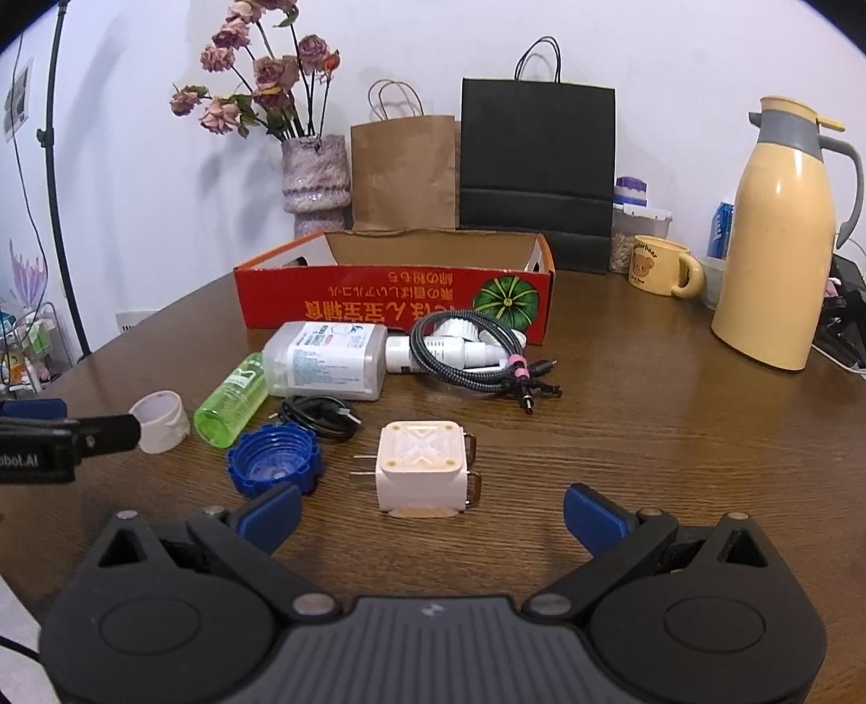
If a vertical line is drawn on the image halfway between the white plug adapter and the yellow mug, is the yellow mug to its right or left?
right
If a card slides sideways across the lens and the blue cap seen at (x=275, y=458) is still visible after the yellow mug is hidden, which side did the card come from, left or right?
right
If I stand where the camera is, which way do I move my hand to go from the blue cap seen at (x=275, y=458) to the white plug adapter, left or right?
right
